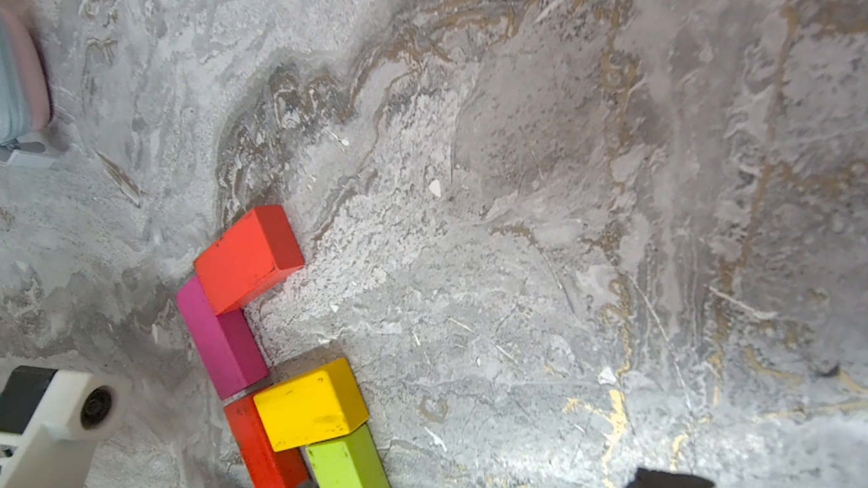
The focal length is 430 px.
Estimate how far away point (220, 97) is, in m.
0.21
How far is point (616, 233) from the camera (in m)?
0.14
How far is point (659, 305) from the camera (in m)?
0.13
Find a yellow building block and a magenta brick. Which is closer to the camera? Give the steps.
Yellow building block: at (310, 410), depth ≈ 20.2 cm
Magenta brick: at (224, 338), depth ≈ 22.3 cm
Depths: 20.2 < 22.3
Answer: yellow building block
